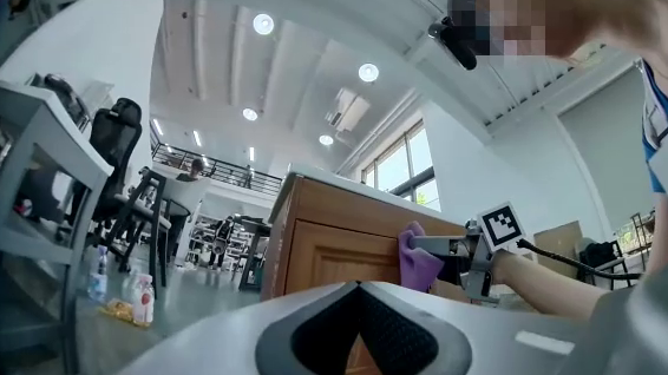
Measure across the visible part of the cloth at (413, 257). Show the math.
Real span: about 6.3 cm
Endpoints: (399, 258), (435, 256)
Apparent span = sqrt((435 - 399)^2 + (258 - 256)^2) = 36 px
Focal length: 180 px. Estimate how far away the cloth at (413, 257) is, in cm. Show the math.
Distance from the camera = focal length * real span / apparent span = 180 * 6.3 / 36 = 31.5 cm
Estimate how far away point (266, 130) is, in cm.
712.0
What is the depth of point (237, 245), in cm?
520.2
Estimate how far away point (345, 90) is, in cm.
486.2
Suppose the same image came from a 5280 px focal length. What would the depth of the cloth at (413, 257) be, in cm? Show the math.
Distance from the camera = focal length * real span / apparent span = 5280 * 6.3 / 36 = 924.0 cm
